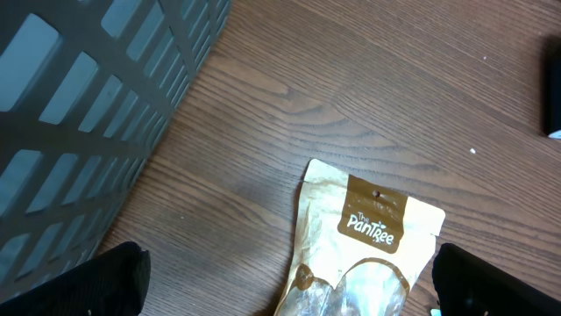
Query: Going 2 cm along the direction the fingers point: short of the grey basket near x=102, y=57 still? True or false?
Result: True.
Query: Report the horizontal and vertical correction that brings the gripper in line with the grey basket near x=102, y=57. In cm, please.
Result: Left: 7.1 cm, up: 5.9 cm.
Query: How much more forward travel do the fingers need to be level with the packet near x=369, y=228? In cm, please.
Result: 14.8 cm.
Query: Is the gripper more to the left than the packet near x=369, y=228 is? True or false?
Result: True.
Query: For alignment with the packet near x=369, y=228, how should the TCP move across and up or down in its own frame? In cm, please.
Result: Right: 8.6 cm, down: 11.1 cm.
